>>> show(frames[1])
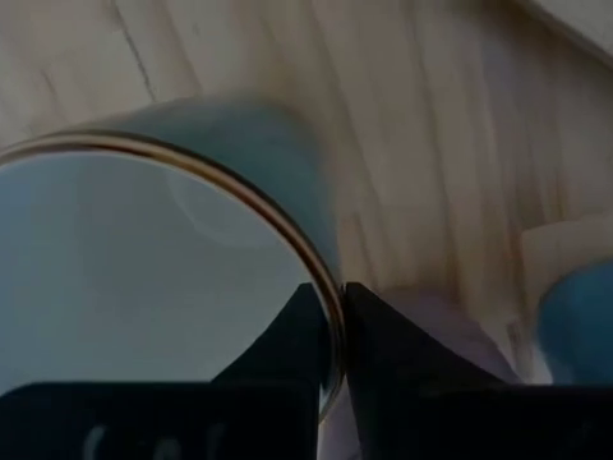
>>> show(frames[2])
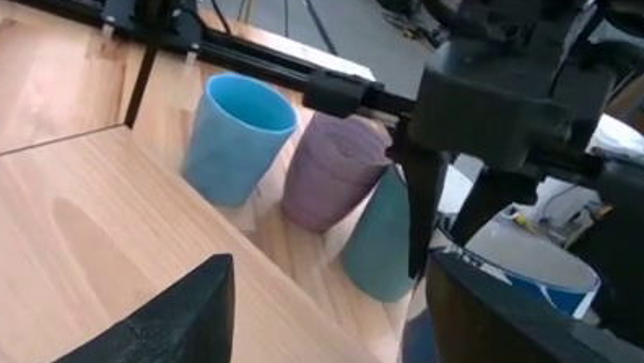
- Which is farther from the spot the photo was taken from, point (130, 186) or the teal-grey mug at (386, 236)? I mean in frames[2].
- the teal-grey mug at (386, 236)
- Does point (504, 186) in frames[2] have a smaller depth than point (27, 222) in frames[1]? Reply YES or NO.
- NO
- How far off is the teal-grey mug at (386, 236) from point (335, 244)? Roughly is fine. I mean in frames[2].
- 83 mm
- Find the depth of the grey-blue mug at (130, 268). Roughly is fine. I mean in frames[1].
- 147 mm
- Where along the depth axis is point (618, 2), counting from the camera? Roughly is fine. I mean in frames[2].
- 229 mm
